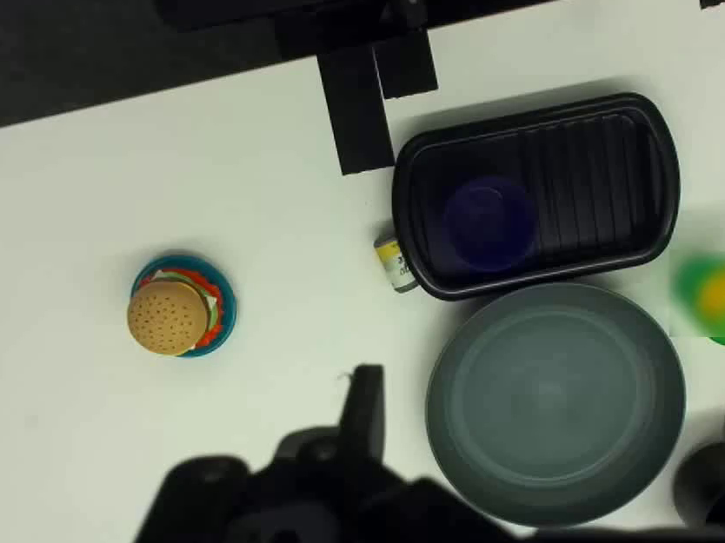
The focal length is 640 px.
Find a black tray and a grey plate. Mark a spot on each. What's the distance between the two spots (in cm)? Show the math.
Black tray: pixel (584, 150), depth ~ 58.4 cm
Grey plate: pixel (556, 389), depth ~ 64.2 cm
Offset across the image ~ 22.7 cm
Depth offset = 64.2 - 58.4 = 5.8 cm
Straight-line distance = sqrt(offset across the image**2 + depth offset**2) = sqrt(22.7**2 + 5.8**2) = 23.4 cm
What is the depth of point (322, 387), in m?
0.65
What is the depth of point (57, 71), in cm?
134.6
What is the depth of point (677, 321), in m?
0.63
